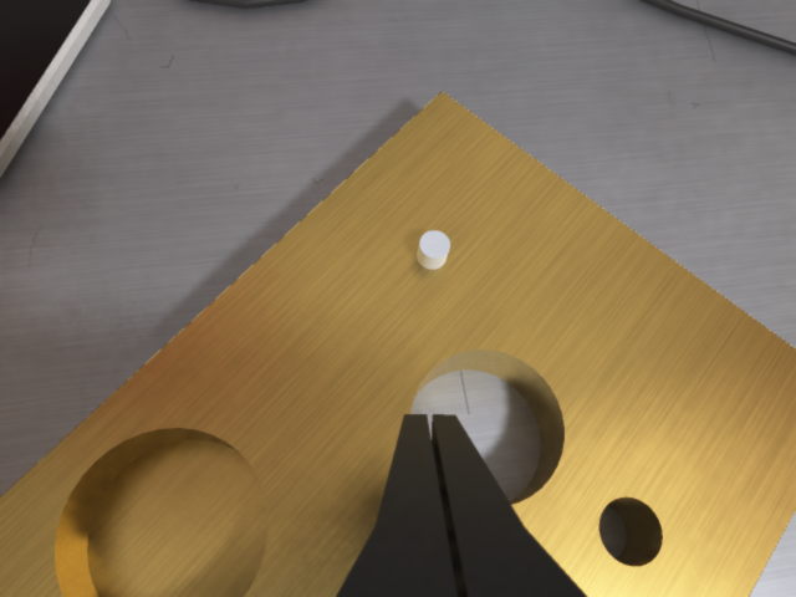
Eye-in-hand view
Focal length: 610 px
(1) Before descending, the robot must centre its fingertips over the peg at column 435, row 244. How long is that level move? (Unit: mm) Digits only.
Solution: 66
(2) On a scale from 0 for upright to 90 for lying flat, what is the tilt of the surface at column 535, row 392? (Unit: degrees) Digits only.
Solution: 0
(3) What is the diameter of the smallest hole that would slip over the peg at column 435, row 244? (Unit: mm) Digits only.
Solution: 9
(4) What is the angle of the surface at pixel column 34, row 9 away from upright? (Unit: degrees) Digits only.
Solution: 90
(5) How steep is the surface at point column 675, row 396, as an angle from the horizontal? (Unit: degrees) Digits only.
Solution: 0
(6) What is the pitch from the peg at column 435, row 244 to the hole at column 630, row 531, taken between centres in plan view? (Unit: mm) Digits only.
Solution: 95
